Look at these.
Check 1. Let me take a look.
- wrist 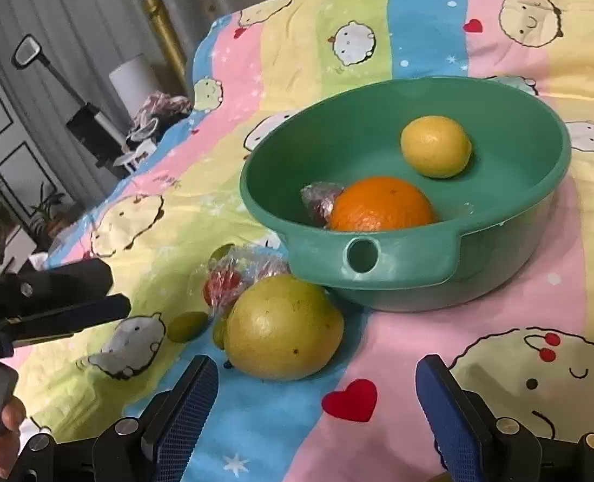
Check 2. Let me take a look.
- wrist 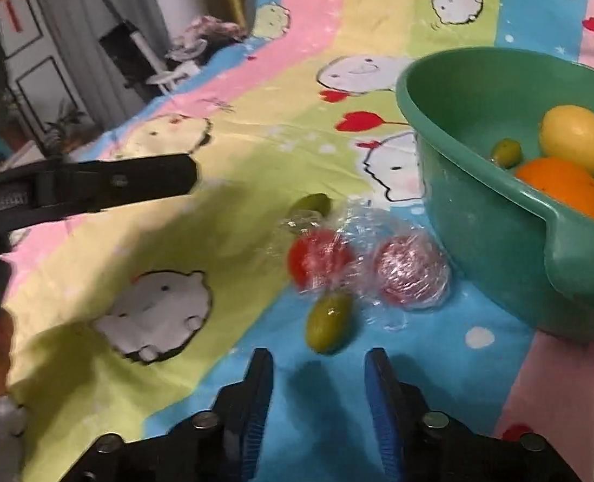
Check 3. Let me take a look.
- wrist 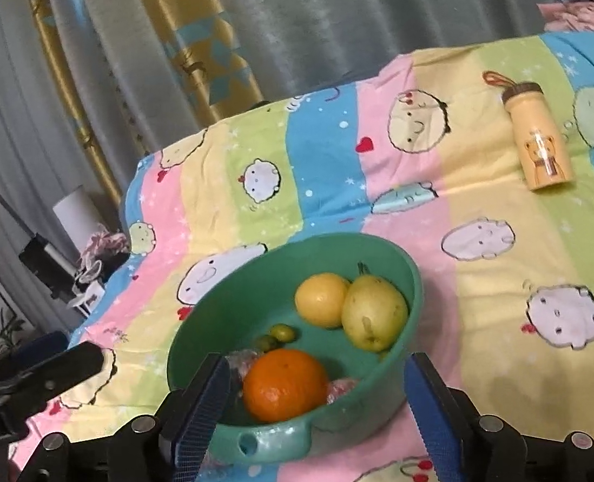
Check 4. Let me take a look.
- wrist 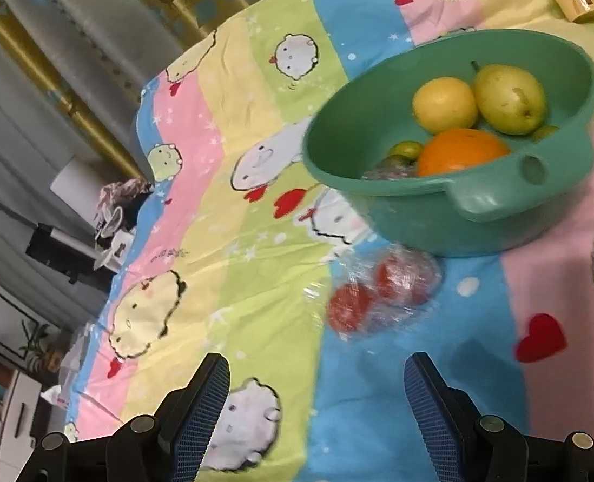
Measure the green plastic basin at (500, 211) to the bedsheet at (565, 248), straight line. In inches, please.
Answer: 3.1
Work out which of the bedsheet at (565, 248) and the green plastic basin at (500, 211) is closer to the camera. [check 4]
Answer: green plastic basin
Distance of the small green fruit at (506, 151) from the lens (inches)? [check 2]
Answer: 7.5
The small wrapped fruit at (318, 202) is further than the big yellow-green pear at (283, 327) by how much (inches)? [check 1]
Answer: 3.9
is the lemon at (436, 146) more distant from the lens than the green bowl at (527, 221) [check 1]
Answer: yes
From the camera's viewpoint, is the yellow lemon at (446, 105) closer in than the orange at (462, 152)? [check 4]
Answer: no
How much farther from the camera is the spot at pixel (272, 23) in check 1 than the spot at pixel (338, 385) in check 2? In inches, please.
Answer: 15.8
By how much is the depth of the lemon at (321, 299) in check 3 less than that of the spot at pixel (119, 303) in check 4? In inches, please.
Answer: 5.4
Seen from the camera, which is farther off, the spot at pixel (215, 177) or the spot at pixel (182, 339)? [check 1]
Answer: spot at pixel (215, 177)
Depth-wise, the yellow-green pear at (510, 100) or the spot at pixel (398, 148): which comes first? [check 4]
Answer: yellow-green pear at (510, 100)
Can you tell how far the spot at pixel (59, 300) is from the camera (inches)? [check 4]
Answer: 66.0
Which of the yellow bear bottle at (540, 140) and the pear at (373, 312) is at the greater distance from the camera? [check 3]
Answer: yellow bear bottle
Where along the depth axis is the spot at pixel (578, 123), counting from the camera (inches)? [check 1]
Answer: 9.7
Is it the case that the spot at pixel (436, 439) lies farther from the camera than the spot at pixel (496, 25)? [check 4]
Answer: no
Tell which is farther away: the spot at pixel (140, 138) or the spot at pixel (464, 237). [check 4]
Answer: spot at pixel (140, 138)
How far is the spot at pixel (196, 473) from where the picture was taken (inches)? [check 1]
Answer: 5.6
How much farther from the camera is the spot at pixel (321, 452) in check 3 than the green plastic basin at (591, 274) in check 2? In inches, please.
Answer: 4.8
